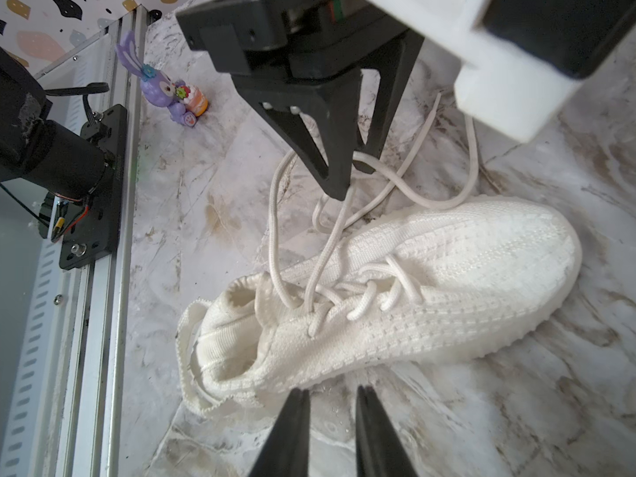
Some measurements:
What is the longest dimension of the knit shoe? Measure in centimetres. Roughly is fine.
22 centimeters

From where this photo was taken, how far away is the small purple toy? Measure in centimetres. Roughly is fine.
32 centimeters

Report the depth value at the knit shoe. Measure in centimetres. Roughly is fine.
16 centimeters

